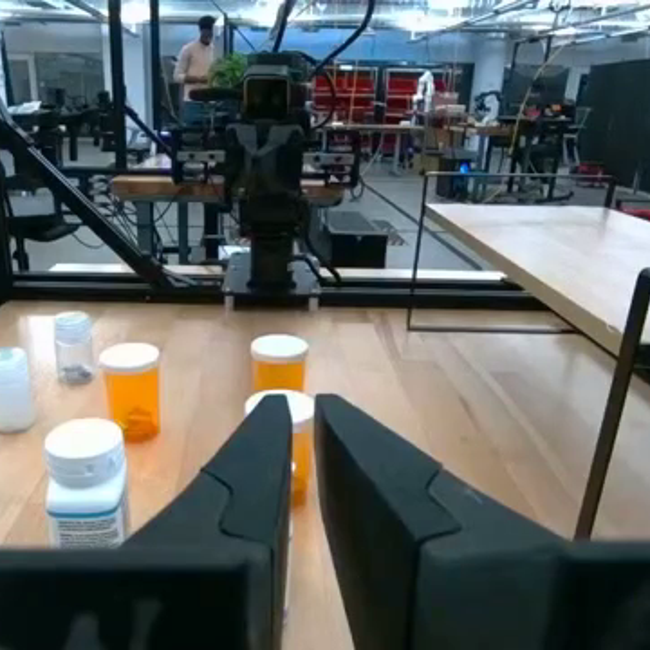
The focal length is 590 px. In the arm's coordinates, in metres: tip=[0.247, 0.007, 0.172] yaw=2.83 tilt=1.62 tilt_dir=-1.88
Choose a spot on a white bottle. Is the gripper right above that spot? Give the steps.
White bottle: at (87, 499)
Where the gripper would land: below the image
Error right in the image ~ -0.093 m
Error up in the image ~ 0.146 m
Image right, in the arm's axes = (cos(yaw), sin(yaw)) = (cos(2.83), sin(2.83)) = (-0.952, 0.307)
Image up, in the arm's axes = (-sin(yaw), cos(yaw)) = (-0.307, -0.952)
Move = error right * image right + error up * image up = -0.093 * (-0.952, 0.307) + 0.146 * (-0.307, -0.952) = (0.044, -0.168) m
New position = tip + move = (0.247, 0.007) + (0.044, -0.168) = (0.291, -0.161) m
Length of the move = sqrt(0.044**2 + (-0.168)**2) = 0.174 m
Lined up (within 0.02 m)? 0.174 >= 0.02, so no
